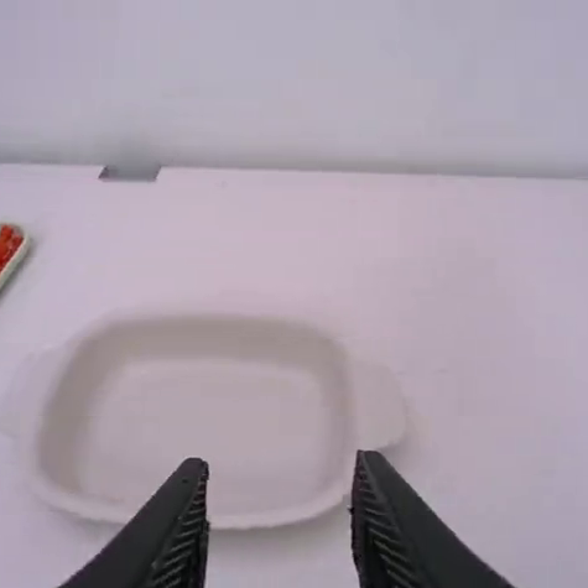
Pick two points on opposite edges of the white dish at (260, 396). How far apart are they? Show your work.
Physical size ≈ 22.9 cm
Opposite edges: (3, 422), (404, 422)
Apparent size = 404 - 3 = 401 px
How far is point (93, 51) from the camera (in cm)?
48.3
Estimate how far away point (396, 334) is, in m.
0.367
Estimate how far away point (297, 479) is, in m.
0.287
